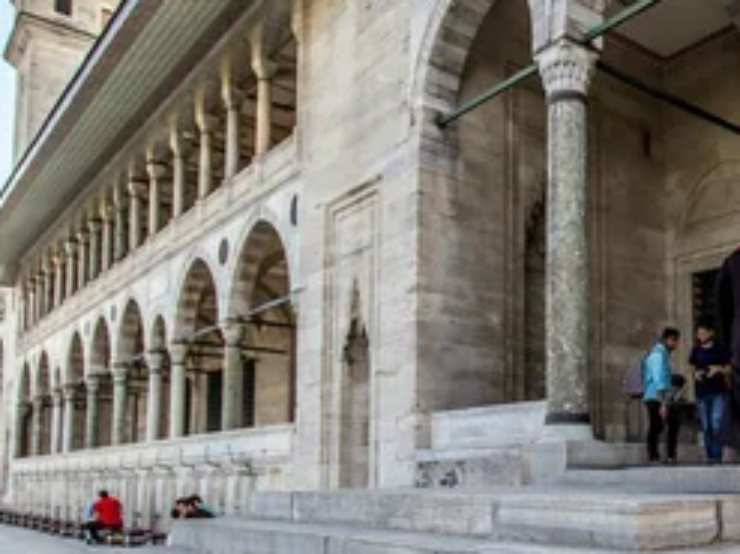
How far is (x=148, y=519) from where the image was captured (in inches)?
687

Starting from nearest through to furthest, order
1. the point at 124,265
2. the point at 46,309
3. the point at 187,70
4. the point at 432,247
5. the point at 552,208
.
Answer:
the point at 552,208 → the point at 432,247 → the point at 187,70 → the point at 124,265 → the point at 46,309

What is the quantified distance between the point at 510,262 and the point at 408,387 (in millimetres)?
2313

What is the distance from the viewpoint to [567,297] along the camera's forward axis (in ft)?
26.7

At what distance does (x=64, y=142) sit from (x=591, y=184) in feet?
51.8

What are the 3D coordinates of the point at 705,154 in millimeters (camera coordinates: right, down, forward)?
(5286, -2010, 12152)

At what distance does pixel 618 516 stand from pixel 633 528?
0.31 ft

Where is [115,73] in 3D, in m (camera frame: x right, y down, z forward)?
(-4.96, -4.06, 19.35)

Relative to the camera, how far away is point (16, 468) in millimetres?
30502

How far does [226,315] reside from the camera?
52.9 ft

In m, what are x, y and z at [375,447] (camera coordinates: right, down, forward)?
(0.10, 2.28, 10.73)

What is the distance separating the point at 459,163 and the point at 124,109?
1249 centimetres

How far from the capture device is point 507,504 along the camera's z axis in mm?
3897

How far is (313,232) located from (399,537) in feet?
30.6

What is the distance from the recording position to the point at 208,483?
1484cm

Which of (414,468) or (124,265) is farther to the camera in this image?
(124,265)

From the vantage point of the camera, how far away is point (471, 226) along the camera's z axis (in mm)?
10888

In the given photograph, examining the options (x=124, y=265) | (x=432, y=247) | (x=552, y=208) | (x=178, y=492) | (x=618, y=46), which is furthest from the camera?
(x=124, y=265)

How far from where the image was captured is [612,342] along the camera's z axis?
38.7ft

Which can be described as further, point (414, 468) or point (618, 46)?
point (618, 46)

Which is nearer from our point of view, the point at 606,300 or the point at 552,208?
the point at 552,208

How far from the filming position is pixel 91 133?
2298cm

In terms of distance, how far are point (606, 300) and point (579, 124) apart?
414 cm
